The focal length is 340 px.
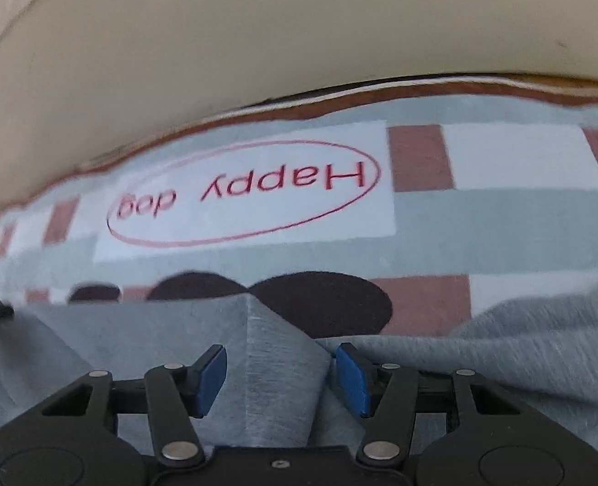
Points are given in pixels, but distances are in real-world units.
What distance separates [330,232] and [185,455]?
0.189 meters

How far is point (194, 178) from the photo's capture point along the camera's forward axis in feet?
0.968

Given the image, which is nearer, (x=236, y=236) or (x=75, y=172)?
(x=236, y=236)

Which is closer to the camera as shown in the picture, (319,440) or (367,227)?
(319,440)

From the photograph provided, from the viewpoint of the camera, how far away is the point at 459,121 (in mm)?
239

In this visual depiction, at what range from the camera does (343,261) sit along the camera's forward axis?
21.8 cm

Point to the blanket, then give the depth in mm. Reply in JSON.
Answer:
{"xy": [491, 218], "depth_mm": 200}

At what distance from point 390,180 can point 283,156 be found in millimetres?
89

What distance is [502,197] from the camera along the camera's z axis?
0.204 m

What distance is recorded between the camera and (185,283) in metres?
0.247

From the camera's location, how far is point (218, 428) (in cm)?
14.3

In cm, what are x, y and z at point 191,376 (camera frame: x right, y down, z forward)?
(-3.3, 4.1, 9.7)

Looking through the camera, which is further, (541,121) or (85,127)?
(85,127)

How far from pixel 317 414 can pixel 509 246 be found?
15.5 cm

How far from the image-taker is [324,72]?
0.965 ft

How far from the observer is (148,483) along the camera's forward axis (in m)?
0.044

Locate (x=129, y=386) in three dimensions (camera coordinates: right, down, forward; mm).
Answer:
(-49, 40, 84)

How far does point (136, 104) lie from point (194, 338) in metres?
0.278
